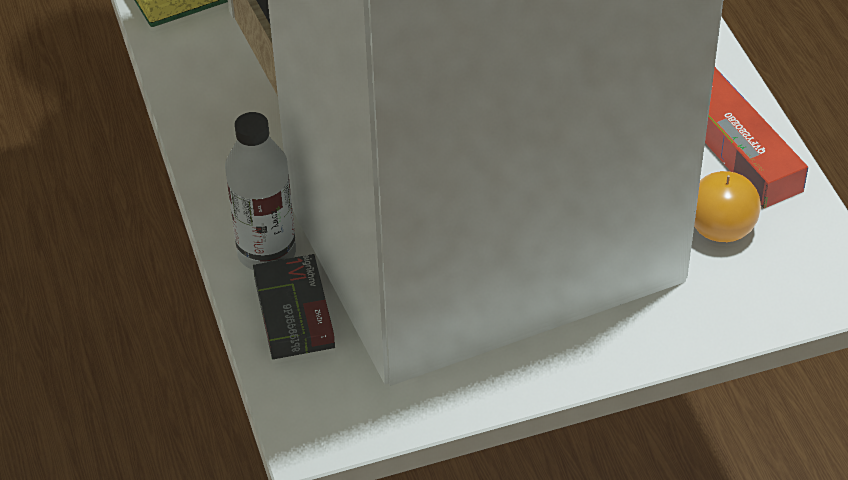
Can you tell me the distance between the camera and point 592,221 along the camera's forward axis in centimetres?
165.4

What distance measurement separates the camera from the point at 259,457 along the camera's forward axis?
7.869 ft

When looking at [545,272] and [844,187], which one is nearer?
[545,272]

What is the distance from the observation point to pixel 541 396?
1.691 meters

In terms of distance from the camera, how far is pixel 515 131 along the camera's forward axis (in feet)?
5.018

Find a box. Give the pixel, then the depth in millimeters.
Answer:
[293, 306], 1737 millimeters

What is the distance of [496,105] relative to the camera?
4.916 feet

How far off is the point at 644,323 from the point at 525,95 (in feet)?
1.084

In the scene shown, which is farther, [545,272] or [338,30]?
[545,272]

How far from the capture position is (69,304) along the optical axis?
257.3 cm

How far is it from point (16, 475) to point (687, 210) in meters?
1.064

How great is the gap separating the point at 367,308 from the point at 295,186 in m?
0.183

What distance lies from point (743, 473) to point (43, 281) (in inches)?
38.37

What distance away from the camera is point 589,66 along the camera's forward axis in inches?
59.49

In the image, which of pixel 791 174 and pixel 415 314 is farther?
pixel 791 174

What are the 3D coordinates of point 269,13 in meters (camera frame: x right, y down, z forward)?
(-0.136, -0.199, 1.671)

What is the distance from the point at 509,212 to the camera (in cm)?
159.9

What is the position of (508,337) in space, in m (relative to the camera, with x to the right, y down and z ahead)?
(0.076, 0.088, 1.724)
